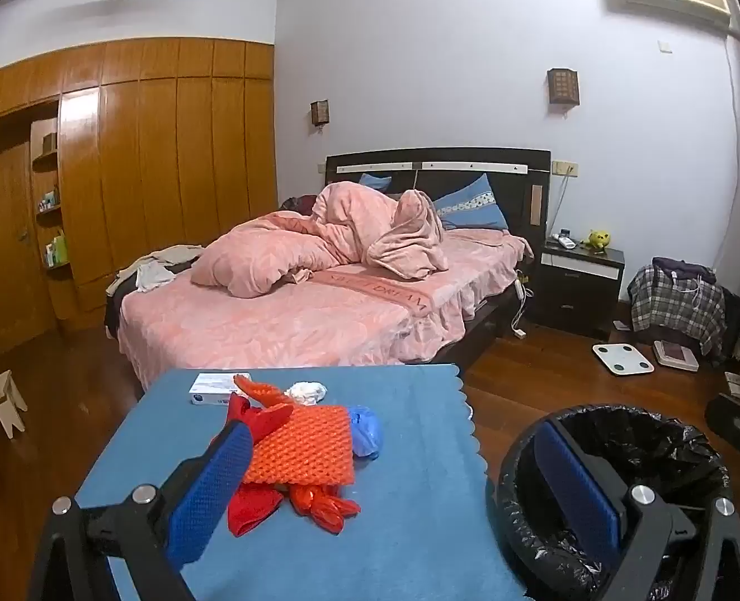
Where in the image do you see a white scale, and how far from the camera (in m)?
(623, 358), 1.409 m

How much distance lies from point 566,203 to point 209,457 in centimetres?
229.6

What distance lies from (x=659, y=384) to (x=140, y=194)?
3.900 metres

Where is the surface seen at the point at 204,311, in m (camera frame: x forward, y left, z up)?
(1.065, 0.557, -0.026)

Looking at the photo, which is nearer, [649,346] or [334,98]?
[649,346]

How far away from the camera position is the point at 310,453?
0.337 meters

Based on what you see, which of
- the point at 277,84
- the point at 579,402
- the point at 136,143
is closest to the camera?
the point at 579,402

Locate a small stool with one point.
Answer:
(6, 404)

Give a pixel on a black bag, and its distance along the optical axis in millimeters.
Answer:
(644, 454), 366 millimeters

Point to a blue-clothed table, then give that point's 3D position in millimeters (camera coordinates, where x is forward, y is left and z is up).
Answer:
(336, 549), at (286, 39, -255)

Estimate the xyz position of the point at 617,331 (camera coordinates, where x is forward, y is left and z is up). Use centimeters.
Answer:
(167.2, -148.0, -15.8)

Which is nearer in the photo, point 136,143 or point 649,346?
point 649,346

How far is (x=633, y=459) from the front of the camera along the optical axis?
37.9 centimetres

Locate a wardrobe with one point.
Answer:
[113,175]

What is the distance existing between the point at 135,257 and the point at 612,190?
3.690 metres

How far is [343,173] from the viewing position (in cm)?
291.5

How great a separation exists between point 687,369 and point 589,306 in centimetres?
69.6

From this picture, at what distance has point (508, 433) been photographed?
3.565 feet

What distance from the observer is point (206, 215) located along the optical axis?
3.066 metres

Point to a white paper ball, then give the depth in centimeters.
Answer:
[307, 393], 50.6 centimeters

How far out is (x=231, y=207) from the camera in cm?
327.8

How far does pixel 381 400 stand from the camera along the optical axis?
20.89 inches

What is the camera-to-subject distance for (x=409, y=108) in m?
2.377
